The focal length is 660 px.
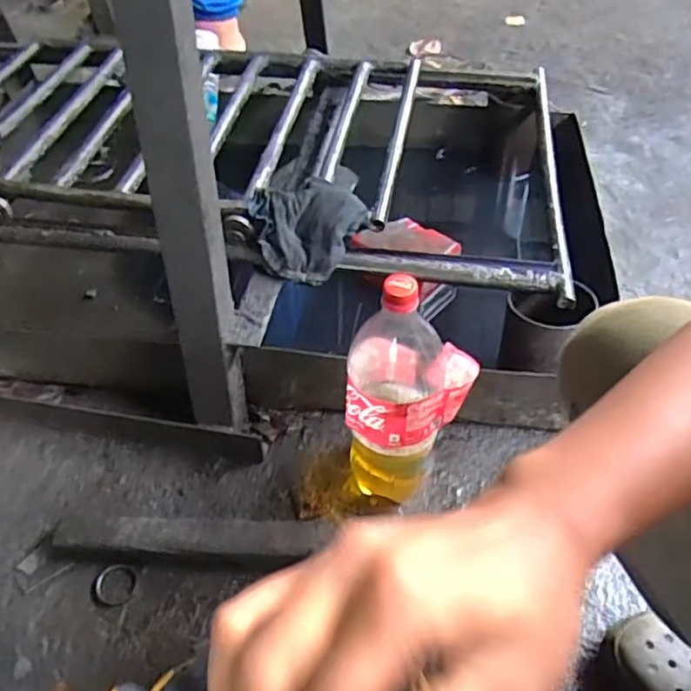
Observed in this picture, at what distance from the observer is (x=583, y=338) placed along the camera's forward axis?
0.41m

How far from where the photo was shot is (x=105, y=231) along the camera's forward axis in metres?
0.80

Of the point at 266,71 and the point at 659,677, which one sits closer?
the point at 659,677

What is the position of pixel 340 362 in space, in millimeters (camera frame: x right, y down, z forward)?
(-6, 20, 762)

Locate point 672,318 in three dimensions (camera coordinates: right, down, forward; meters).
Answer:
(0.194, -0.016, 0.391)

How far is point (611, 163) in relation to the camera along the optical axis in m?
1.22

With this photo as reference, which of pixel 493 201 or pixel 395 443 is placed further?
pixel 493 201

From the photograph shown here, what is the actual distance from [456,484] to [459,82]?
26.08 inches

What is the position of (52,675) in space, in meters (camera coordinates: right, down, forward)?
(-0.286, 0.323, 0.643)

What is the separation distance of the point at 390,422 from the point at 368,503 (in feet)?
0.55

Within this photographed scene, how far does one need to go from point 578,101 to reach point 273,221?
0.92 metres

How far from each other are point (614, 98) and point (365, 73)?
0.69 metres

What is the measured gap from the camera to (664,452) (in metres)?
0.27

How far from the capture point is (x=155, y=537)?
0.70m

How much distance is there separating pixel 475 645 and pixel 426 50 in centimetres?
157.7

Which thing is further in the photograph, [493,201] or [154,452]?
[493,201]

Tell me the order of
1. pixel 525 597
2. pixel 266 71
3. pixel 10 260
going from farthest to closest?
pixel 266 71 → pixel 10 260 → pixel 525 597

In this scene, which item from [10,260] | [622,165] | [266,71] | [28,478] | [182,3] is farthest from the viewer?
[622,165]

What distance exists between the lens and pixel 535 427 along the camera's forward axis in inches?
31.83

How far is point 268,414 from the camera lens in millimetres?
833

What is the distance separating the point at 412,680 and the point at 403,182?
116.2cm

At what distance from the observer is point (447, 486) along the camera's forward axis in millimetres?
776

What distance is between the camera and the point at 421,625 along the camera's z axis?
0.640 ft
